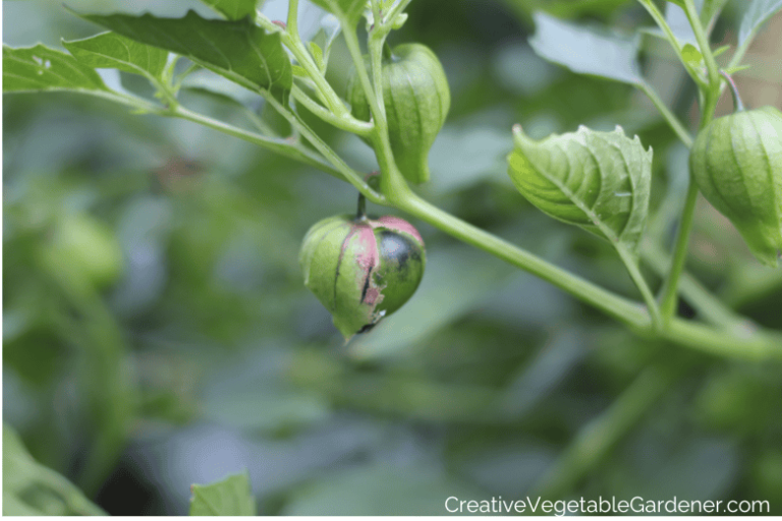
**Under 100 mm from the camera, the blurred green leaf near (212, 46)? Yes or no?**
No

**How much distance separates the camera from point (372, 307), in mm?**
That's 261 mm.

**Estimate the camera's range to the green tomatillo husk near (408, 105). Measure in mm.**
The green tomatillo husk near (408, 105) sits about 263 mm away.

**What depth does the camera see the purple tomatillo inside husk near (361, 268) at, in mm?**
Roughly 258 mm from the viewpoint.

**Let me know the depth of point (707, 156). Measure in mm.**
About 253 mm.

